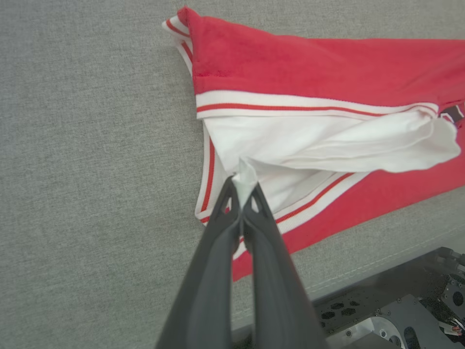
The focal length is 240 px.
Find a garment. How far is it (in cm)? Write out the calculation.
Location: (382, 95)
Edge pixels: (343, 228), (355, 39)
Span in the image = sqrt((355 - 343)^2 + (228 - 39)^2) = 189 px
Real span ≈ 16.7 cm
Depth = focal length * real span / span in the image = 240 * 16.7 / 189 = 21.2 cm
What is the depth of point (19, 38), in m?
0.170
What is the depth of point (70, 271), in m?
0.156
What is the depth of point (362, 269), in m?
0.196
